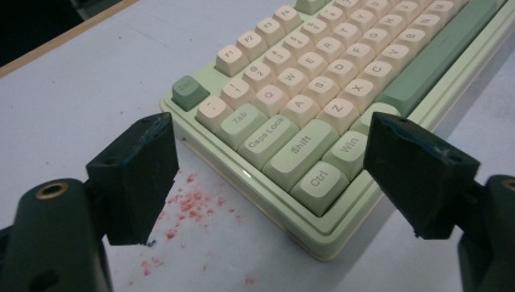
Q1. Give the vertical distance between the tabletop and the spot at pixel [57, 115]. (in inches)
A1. 0.0

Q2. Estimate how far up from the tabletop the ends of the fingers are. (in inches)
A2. 2.1

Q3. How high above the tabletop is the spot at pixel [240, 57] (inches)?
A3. 1.4

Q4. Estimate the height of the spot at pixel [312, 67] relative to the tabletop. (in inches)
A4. 1.2

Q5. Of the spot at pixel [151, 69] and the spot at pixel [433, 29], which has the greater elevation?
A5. spot at pixel [433, 29]

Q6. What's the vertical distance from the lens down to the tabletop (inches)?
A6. 5.4

